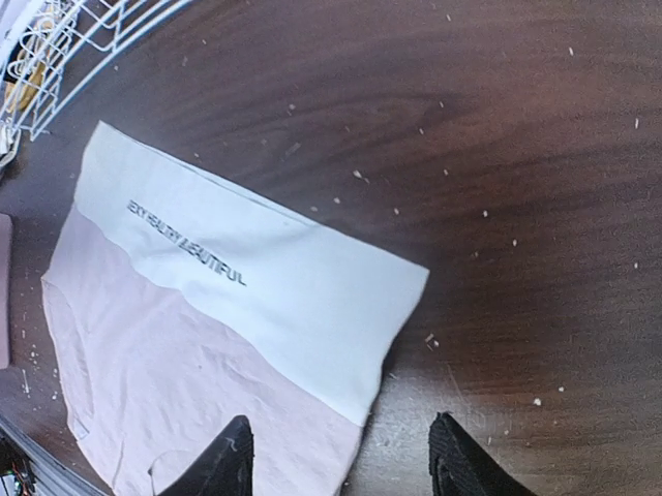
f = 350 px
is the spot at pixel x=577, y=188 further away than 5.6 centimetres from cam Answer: yes
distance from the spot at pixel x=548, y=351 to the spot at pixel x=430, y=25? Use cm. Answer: 16.8
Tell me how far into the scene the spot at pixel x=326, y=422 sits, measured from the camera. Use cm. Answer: 15.5
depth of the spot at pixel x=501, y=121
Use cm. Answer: 14.1
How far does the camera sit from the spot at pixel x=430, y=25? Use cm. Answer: 15.5
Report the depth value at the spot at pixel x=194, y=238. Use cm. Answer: 19.7
